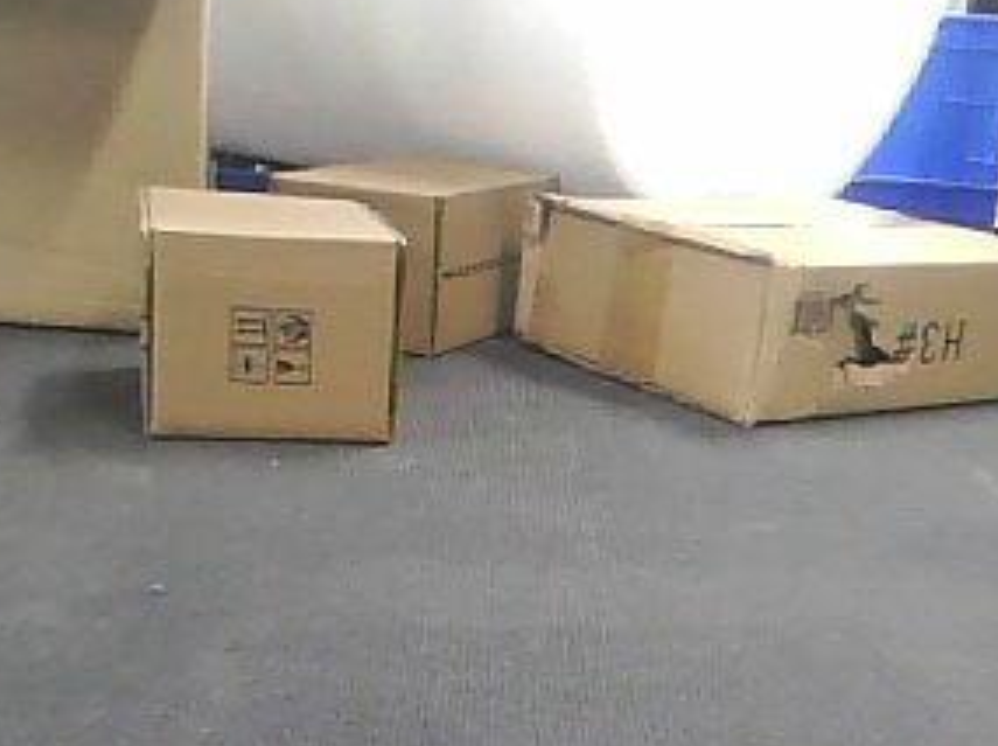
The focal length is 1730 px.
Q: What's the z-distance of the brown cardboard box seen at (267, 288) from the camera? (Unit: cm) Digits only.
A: 76.7
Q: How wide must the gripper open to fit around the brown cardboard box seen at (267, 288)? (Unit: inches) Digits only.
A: 4.2
